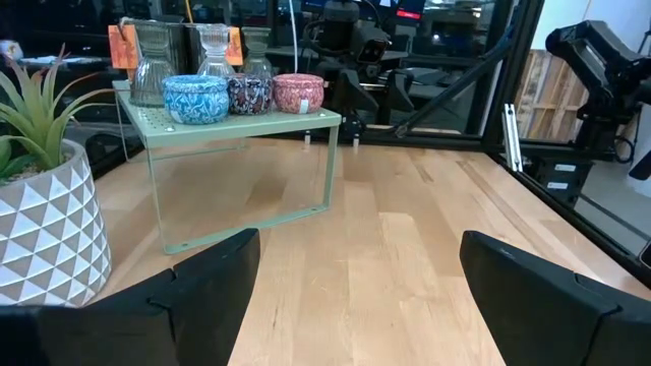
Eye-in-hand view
1. How far is the pink patterned holder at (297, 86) displaced sideways from the gripper fingers? [inches]
Something like 1.8 inches left.
2. How far does the hand have to reach forward to get level with the pink patterned holder? [inches]
Around 11.7 inches to go.
3. My camera shows the pink patterned holder; should I move up or down in this frame to point straight at it?
Up in the wrist-cam view.
